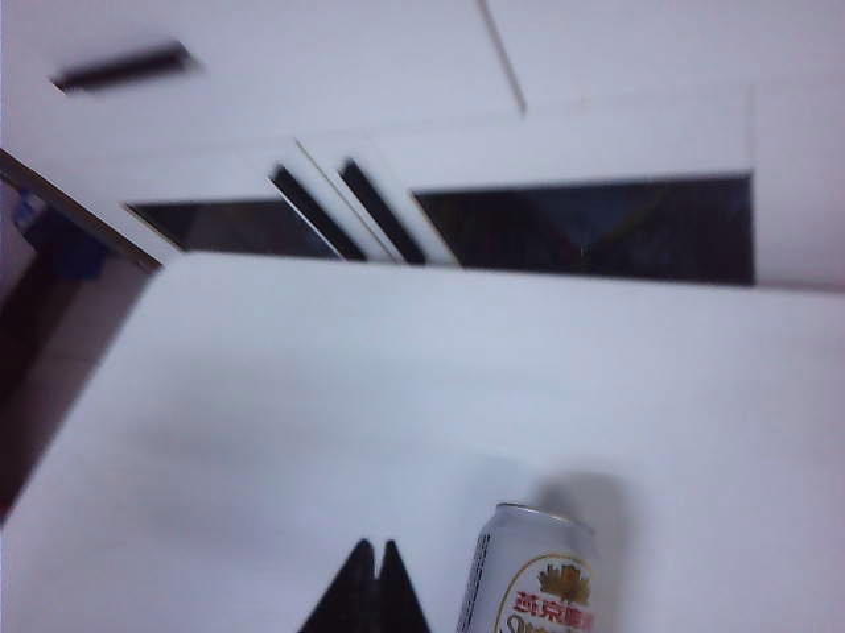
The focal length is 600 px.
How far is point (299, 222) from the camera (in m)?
0.62
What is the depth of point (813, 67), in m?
0.31
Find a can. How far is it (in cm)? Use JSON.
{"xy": [530, 586], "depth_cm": 28.0}
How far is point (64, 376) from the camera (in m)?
1.98
